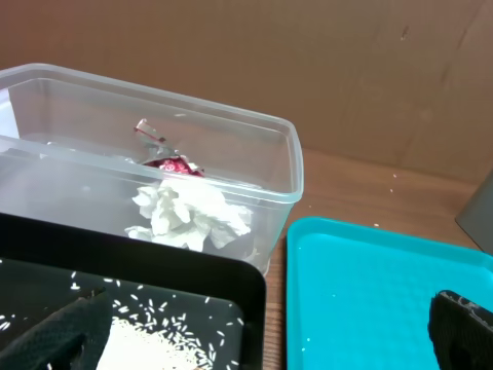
(1) How far does the TCP still need to travel forward to reach the level of the black tray at [14, 287]?
Solution: ~12.0 cm
(2) Should the end effector go left or right so it's aligned with the black tray at [14, 287]?
Solution: left
